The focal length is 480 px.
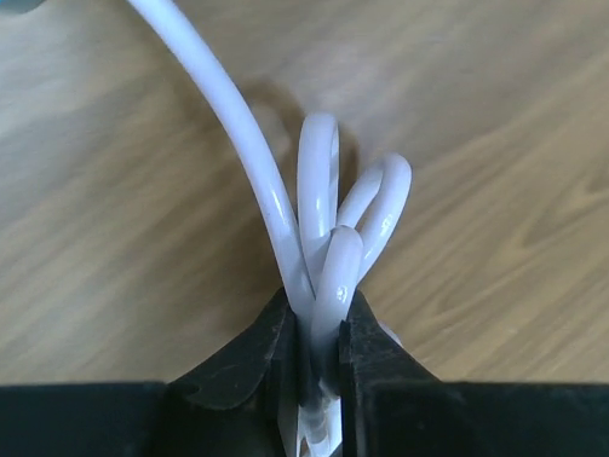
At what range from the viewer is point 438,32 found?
0.14 metres

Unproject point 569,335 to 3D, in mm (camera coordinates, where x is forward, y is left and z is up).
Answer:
(221, -131, -53)

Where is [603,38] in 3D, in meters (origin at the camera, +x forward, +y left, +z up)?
(0.160, -0.106, 0.068)

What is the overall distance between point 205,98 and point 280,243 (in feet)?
0.14

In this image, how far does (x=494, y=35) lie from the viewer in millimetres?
147

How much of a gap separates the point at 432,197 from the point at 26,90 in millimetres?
122

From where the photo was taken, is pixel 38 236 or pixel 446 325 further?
pixel 446 325

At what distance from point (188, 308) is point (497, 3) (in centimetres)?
13.5

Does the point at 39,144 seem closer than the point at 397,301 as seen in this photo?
Yes

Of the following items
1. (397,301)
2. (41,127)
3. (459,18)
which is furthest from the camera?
(397,301)

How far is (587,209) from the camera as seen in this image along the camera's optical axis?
0.627 ft

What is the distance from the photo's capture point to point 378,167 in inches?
5.52

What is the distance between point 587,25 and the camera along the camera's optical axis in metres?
0.16

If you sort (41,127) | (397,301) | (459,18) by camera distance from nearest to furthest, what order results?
(41,127), (459,18), (397,301)

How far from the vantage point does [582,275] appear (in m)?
0.21

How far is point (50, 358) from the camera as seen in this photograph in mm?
143

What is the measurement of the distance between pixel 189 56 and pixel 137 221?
0.05 metres

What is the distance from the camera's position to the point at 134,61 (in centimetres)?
12.0

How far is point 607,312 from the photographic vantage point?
22.4cm

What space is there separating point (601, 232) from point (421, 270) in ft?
0.30

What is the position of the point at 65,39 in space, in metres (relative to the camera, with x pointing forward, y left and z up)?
(0.114, 0.055, 0.044)

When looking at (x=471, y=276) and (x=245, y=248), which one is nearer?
(x=245, y=248)
